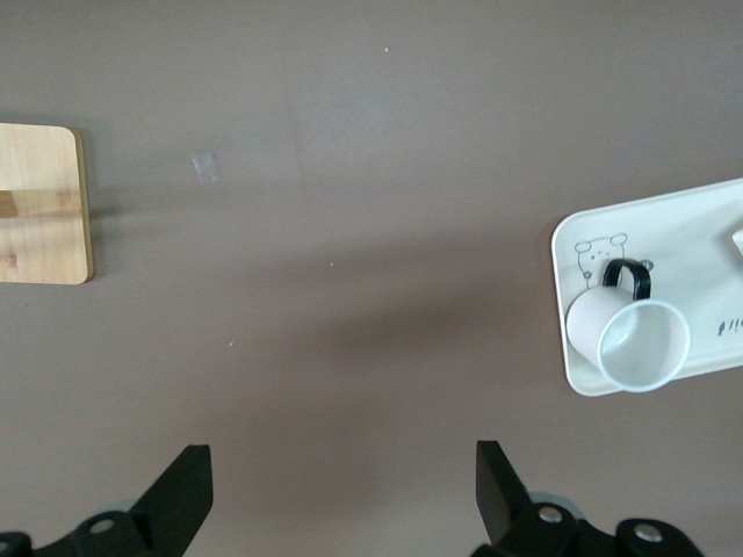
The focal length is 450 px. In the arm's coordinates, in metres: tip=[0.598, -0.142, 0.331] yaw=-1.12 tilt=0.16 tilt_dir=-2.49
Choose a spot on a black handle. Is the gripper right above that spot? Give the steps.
Black handle: pixel (641, 290)
Going straight down, the gripper lands at: (355, 268)
Gap right in the image: about 0.278 m
Gap up in the image: about -0.015 m
Image right, in the arm's axes = (cos(yaw), sin(yaw)) = (cos(-1.12), sin(-1.12)) = (0.436, -0.900)
Image up, in the arm's axes = (-sin(yaw), cos(yaw)) = (0.900, 0.436)
Move = gap right * image right + gap up * image up = 0.278 * (0.436, -0.900) + (-0.015) * (0.900, 0.436) = (0.108, -0.257) m
Target = tip + move = (0.598, -0.142) + (0.108, -0.257) = (0.706, -0.399) m
Length of the move = sqrt(0.108^2 + (-0.257)^2) = 0.279 m
Lined up (within 0.02 m)? 0.279 >= 0.02, so no
